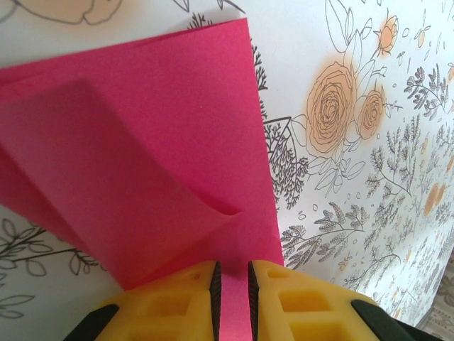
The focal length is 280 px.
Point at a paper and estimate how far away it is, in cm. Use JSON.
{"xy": [109, 131], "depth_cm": 6.0}
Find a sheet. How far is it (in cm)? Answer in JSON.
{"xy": [362, 168], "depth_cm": 16.0}
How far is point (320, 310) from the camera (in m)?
0.066
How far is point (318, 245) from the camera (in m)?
0.149
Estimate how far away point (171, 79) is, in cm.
6.6
